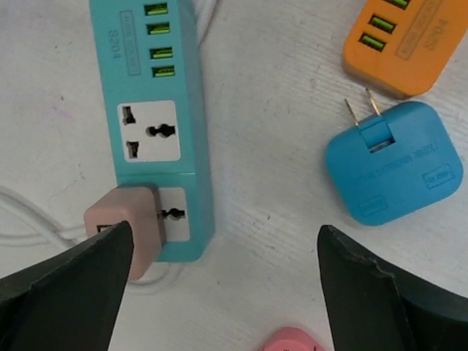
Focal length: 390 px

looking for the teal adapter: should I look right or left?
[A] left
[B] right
A
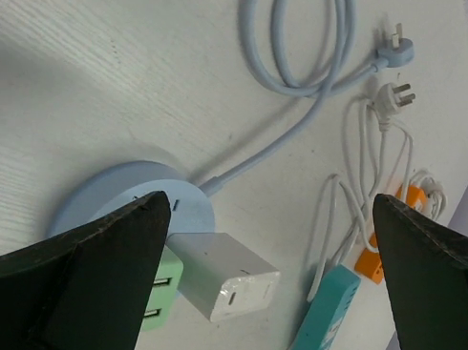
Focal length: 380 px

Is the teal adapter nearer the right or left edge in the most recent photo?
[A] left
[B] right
B
